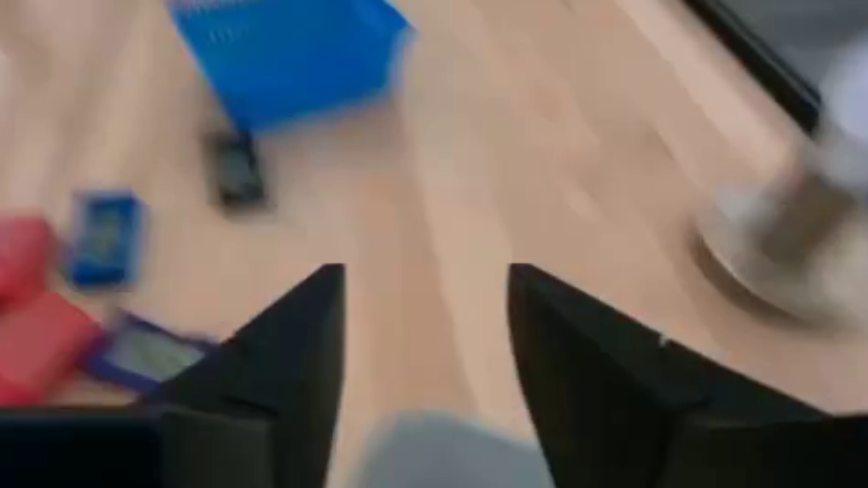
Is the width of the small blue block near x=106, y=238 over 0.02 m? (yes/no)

Yes

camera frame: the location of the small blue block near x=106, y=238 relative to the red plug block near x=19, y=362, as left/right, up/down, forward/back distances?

Right 0.009 m, then up 0.052 m, then forward 0.074 m

